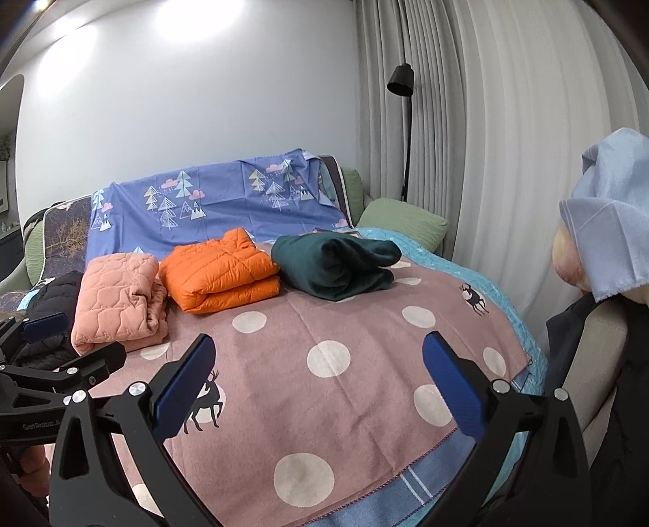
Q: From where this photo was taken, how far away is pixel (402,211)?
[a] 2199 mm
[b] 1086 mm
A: b
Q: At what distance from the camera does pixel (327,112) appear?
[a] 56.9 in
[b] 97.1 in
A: a
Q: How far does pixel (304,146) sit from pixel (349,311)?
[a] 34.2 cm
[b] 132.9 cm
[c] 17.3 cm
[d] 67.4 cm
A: b
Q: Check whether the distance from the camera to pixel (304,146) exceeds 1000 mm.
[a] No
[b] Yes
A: b
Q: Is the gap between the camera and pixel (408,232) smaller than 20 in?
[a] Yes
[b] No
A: b
